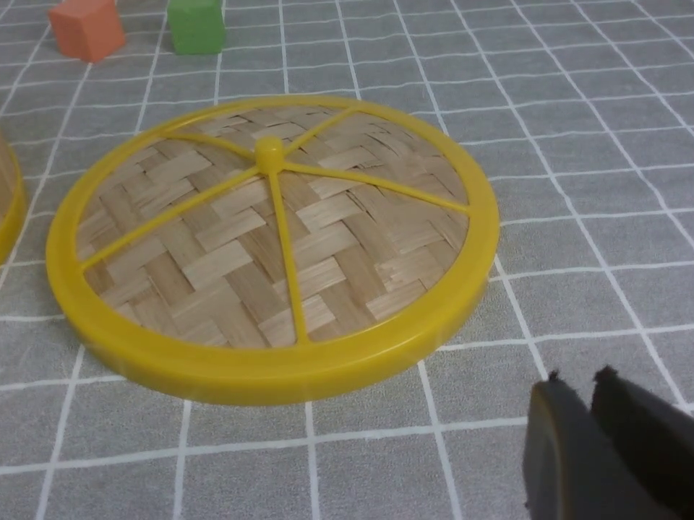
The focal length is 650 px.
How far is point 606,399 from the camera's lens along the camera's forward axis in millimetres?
113

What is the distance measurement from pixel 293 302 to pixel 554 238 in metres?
0.14

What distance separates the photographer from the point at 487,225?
12.43 inches

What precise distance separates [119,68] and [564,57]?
0.33m

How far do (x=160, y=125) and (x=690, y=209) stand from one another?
292 mm

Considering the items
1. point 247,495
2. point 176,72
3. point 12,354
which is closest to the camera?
point 247,495

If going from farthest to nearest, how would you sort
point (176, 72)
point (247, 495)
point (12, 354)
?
point (176, 72) > point (12, 354) > point (247, 495)

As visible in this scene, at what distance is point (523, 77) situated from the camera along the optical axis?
458 mm

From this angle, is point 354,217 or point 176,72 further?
point 176,72

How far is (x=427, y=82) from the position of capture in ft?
1.50

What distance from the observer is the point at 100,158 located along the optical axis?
364mm

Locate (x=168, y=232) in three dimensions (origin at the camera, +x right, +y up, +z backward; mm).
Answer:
(-85, 13, -307)

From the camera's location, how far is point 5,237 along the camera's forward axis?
0.34m

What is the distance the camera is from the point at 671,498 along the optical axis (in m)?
0.09

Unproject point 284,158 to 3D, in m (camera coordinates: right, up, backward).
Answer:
(-0.033, 0.053, -0.341)

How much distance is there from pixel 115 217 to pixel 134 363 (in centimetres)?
8.9

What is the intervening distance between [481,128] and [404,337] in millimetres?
193

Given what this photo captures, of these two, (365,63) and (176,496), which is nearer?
(176,496)

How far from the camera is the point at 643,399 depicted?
10.7cm

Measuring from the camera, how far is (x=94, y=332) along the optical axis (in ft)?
0.90

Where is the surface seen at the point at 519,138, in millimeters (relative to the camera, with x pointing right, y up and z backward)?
(104, 74, -405)

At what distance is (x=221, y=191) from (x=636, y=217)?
0.21m

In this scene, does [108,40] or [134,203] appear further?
[108,40]
